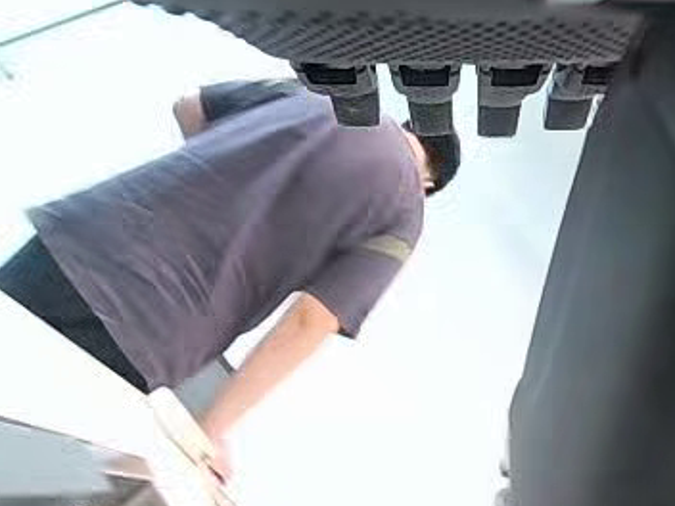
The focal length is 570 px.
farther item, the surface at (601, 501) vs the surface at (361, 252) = The surface at (361, 252).
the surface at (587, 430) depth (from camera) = 2.4 inches.
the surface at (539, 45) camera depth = 2.5 inches.
